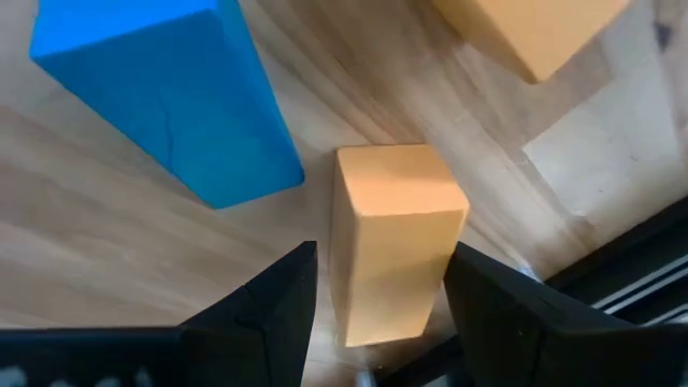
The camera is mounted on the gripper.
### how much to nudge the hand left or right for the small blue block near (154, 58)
About 4.2 cm left.

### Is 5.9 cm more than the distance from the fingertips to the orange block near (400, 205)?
yes

